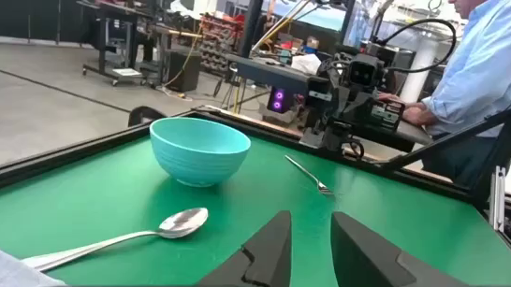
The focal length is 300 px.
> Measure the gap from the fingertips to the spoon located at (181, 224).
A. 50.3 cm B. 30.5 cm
B. 30.5 cm
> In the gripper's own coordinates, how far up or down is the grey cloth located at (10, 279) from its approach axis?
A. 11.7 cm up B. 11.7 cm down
B. 11.7 cm down
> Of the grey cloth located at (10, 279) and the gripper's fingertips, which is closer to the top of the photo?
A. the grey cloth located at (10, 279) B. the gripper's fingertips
B. the gripper's fingertips
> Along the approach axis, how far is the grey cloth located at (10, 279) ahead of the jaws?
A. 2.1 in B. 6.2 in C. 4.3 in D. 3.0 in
C. 4.3 in
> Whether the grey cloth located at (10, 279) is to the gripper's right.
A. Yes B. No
B. No
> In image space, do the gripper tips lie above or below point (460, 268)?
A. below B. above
B. above
